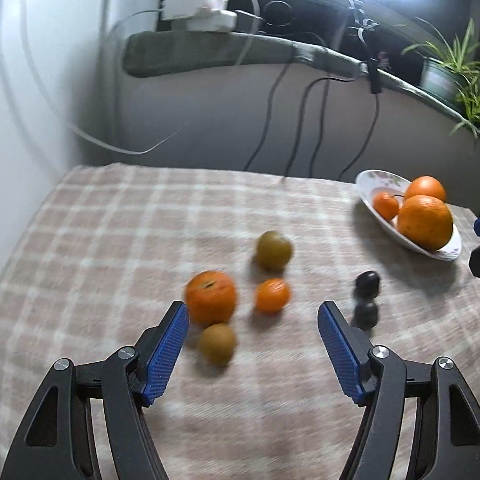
The spot occupied by the yellow-green fruit at (218, 340) is where the white flowered plate at (369, 181) needs to end up; what move in the camera's left/right, up/down and forward/back directions gets it there? Answer in centimeters.

18.7 left, 14.7 down and 16.7 back

Is the small orange fruit at (274, 292) over 5.5 centimetres across? (Y/N)

N

Could you check if the white flowered plate at (369, 181) is to the left or right of the small orange fruit at (274, 292) in this image?

right

Suppose the small orange fruit at (274, 292) doesn't move. Would the white flowered plate at (369, 181) have to travel farther from the camera or closer to the camera to reach it?

closer

In this photo, which way must the small orange fruit at (274, 292) travel vertically to reach the white flowered plate at (369, 181): up or down?

up

